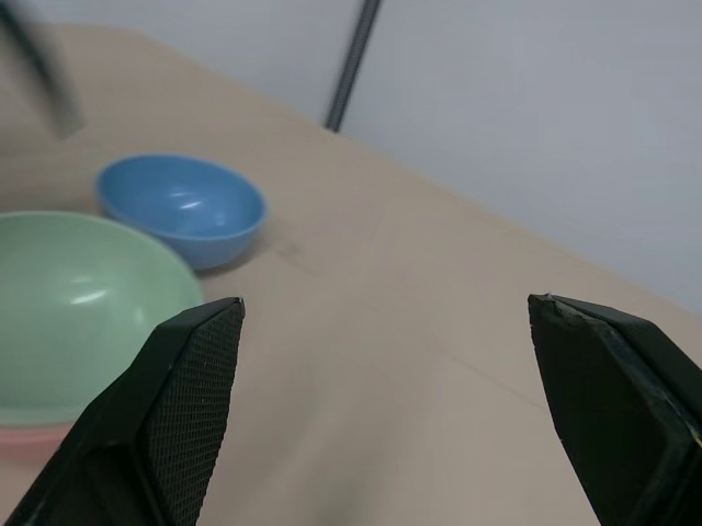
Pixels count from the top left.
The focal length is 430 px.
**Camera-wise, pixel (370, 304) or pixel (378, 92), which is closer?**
pixel (370, 304)

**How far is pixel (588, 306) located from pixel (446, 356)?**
~11.5 in

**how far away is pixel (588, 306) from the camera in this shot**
~3.2 in

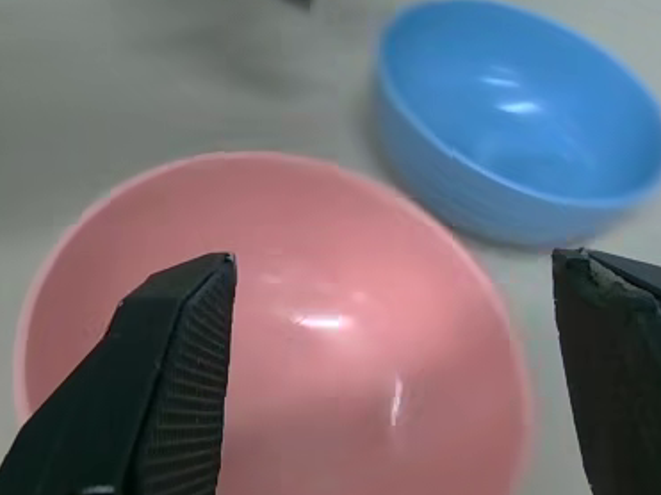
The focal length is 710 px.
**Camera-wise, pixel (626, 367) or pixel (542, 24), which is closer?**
pixel (626, 367)

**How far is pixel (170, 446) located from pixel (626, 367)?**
~1.9 in

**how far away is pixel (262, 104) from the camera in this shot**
~12.2 in

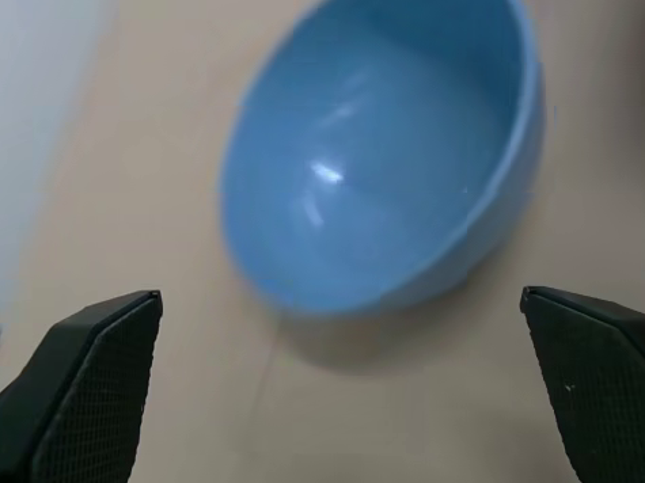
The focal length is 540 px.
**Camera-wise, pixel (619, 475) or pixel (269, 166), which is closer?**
pixel (619, 475)

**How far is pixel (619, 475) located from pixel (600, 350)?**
~0.7 in

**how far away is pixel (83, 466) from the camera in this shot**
~2.5 in

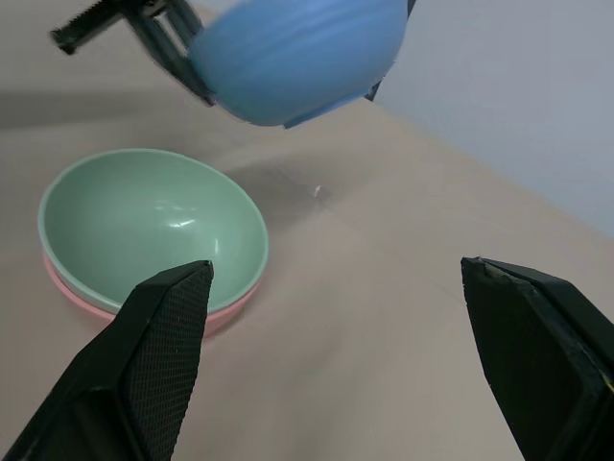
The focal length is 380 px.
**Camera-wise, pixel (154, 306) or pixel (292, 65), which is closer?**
pixel (154, 306)

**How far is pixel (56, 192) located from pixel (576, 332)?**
~9.6 in

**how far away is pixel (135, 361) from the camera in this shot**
~2.4 in

